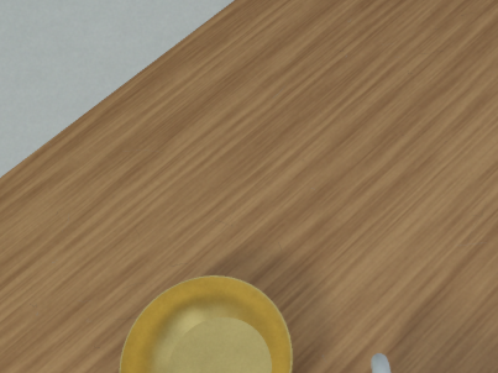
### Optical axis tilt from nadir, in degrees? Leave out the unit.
33

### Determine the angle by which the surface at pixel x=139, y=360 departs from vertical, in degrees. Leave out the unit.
25

